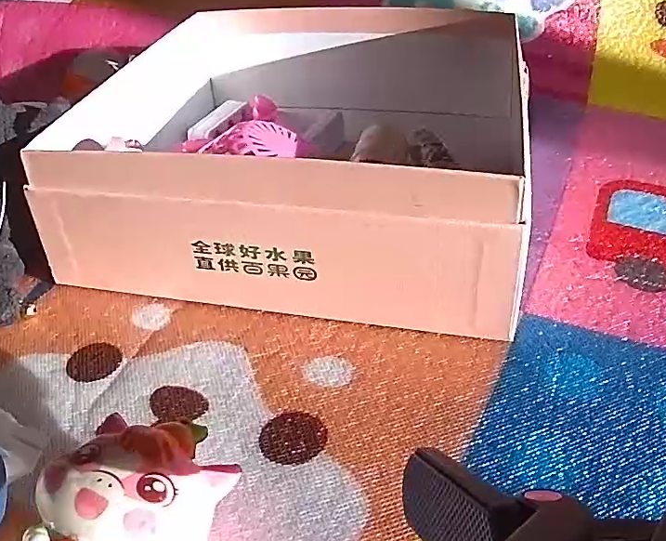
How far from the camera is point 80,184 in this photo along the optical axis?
0.853 ft

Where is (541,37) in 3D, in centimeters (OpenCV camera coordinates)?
(14.6, -15.5, 43.8)

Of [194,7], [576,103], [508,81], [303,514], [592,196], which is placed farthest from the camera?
[194,7]

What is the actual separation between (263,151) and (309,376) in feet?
0.30

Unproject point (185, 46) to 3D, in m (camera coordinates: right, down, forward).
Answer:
(-0.084, -0.134, 0.389)

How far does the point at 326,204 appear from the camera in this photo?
239 millimetres

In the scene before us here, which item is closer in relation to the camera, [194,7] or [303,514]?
[303,514]

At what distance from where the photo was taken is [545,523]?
8.6 centimetres

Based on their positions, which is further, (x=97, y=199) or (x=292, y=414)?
(x=97, y=199)

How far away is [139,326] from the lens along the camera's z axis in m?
0.27

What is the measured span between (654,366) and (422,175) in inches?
4.50

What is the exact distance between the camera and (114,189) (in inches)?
10.11

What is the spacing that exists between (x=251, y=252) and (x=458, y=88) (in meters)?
0.19

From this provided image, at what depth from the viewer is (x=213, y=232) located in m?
0.26

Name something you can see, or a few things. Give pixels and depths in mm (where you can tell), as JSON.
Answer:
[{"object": "cat figurine", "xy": [119, 518]}, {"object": "play mat", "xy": [609, 407], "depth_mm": 226}, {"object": "pink box", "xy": [285, 258], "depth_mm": 255}]

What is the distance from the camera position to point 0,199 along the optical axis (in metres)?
0.28

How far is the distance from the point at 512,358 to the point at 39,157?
19.9cm

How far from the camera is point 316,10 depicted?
0.39 meters
